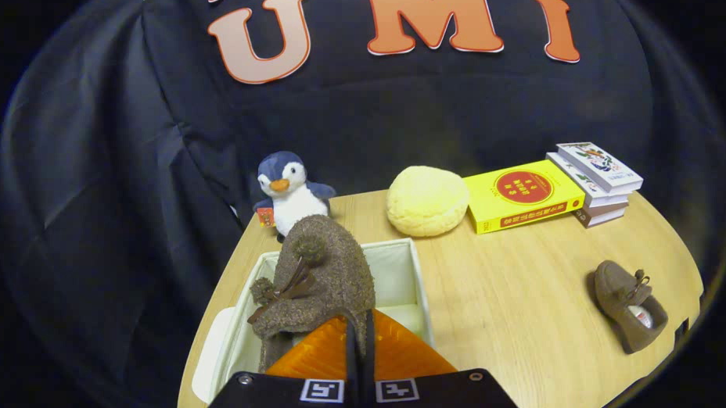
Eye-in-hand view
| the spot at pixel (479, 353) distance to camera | 27 cm |
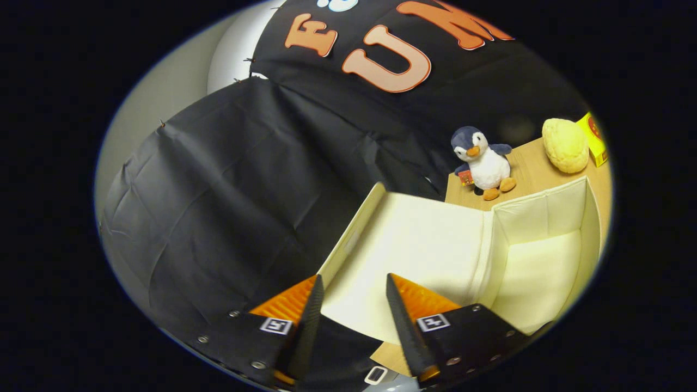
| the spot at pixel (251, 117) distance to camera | 68 cm |
